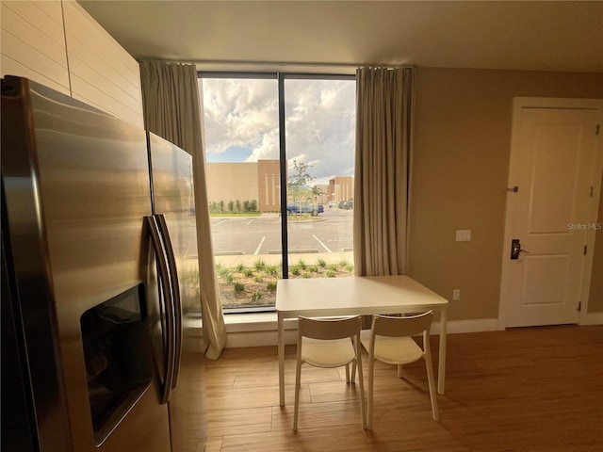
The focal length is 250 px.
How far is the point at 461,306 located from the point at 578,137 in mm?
2165

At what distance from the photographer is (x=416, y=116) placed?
2.55m

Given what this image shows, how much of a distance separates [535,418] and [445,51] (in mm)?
2918

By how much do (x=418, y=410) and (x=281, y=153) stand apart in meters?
2.44

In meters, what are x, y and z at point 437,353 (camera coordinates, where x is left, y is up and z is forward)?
(-1.29, -1.21, 2.39)

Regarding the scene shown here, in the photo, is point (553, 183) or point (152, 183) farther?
point (553, 183)

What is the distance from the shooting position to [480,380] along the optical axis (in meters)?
2.08

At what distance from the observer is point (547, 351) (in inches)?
96.2

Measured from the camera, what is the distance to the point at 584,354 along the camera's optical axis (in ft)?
7.84

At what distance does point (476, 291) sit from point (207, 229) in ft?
9.52

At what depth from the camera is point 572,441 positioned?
157 centimetres

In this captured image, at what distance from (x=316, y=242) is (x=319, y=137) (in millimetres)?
1108

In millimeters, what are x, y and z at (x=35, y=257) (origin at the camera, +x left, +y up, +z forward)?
(545, -65, 517)

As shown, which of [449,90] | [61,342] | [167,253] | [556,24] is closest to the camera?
[61,342]

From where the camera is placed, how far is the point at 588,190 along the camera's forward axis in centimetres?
272

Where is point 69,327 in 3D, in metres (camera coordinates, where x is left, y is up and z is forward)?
(0.53, -0.23, 0.57)

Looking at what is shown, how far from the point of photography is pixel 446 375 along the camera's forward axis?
215 cm

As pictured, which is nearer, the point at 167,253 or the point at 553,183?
the point at 167,253

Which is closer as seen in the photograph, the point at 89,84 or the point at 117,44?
the point at 89,84

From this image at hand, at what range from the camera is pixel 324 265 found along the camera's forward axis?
2803mm

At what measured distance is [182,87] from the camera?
7.37 ft

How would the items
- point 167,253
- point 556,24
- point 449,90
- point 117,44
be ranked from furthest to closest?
point 449,90 → point 556,24 → point 117,44 → point 167,253

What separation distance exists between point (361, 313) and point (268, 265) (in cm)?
126
